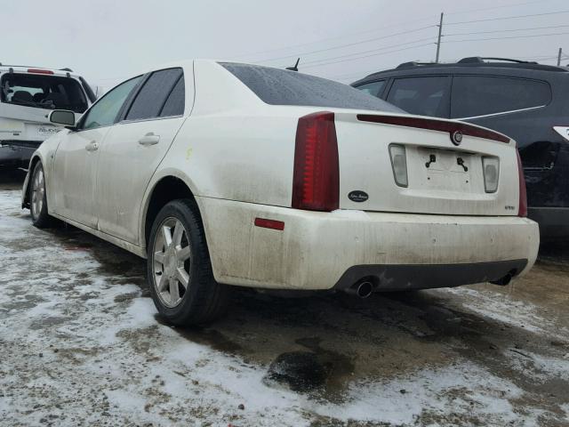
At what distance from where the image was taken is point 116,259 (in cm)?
422

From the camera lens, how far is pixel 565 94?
4215 millimetres

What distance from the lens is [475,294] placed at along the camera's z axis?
3.85 metres

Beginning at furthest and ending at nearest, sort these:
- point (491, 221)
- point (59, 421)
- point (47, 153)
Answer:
point (47, 153) > point (491, 221) > point (59, 421)

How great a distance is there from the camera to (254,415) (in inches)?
76.0

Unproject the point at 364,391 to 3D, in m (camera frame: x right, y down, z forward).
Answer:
(0.34, 0.75, 2.18)

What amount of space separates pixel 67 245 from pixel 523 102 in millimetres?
4157

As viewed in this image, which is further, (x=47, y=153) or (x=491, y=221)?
(x=47, y=153)

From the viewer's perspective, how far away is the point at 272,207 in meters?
2.25

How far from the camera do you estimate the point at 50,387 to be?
2.04 meters

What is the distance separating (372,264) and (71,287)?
82.3 inches

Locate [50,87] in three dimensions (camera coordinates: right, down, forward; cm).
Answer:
(-398, -214, 877)

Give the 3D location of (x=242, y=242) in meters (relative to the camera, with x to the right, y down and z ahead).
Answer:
(-0.19, 0.13, 2.36)

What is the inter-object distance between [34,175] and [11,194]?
308cm

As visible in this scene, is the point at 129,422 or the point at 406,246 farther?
the point at 406,246

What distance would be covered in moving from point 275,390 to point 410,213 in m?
0.99

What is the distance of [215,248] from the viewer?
2.47 meters

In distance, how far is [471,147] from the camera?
2.62m

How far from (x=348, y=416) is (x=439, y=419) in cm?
36

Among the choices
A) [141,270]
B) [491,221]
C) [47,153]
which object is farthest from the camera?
[47,153]

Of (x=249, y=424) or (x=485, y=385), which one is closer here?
(x=249, y=424)

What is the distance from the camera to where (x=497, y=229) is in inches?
104

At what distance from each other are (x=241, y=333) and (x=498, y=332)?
1.53m
